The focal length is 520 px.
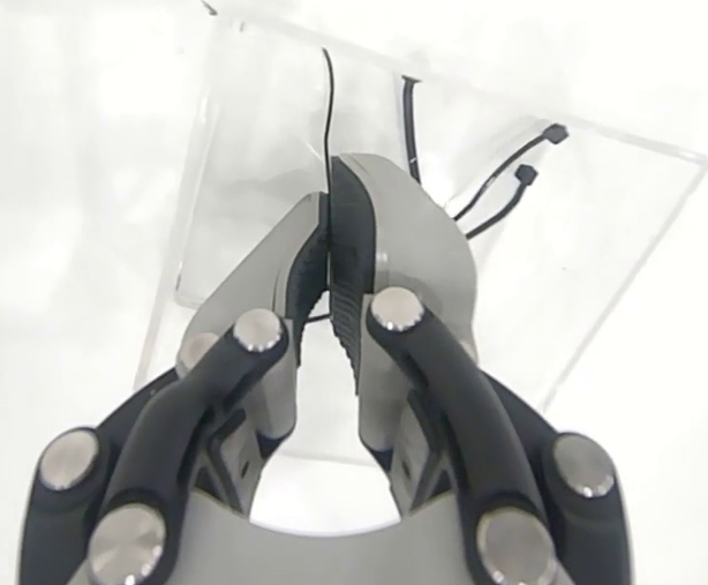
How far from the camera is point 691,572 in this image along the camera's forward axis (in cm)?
29.3

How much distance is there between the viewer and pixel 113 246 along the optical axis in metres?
0.137

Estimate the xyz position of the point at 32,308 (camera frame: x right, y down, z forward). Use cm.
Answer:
(-9.2, 0.3, 14.6)

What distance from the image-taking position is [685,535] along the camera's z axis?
27.1 cm

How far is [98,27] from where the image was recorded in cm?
10.2

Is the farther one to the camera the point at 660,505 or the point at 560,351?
the point at 660,505

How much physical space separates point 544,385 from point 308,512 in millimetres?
103

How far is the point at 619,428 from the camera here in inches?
8.54

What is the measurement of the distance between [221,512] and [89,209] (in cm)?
9.4

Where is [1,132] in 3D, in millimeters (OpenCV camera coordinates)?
(-85, -39, 114)

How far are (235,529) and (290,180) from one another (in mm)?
87

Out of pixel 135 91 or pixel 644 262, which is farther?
pixel 644 262

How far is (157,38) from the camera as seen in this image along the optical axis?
10.5 cm

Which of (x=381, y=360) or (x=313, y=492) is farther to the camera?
(x=313, y=492)

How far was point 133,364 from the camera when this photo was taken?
0.537ft

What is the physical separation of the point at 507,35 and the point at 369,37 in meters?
0.034

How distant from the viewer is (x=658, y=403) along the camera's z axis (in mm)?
211

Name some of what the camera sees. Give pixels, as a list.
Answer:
- thin black zip tie (330,100)
- clear flat tray (618,259)
